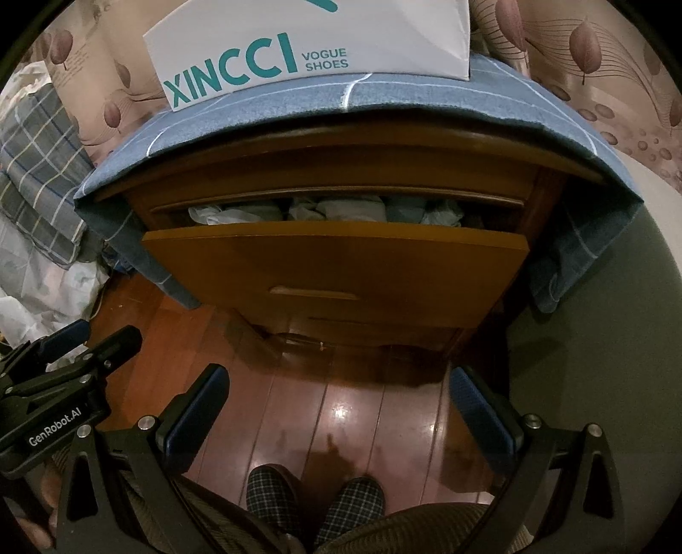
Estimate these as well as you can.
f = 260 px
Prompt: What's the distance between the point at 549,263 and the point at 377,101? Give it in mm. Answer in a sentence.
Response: The estimated distance from the point at 377,101 to the point at 549,263 is 213mm.

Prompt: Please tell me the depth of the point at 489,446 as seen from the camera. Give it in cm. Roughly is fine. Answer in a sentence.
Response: The camera is separated from the point at 489,446 by 7cm.

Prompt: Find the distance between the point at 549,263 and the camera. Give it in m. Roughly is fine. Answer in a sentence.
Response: From where the picture was taken, the point at 549,263 is about 0.19m away.

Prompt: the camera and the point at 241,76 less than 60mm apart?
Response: No.

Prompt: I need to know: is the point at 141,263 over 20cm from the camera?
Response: Yes.

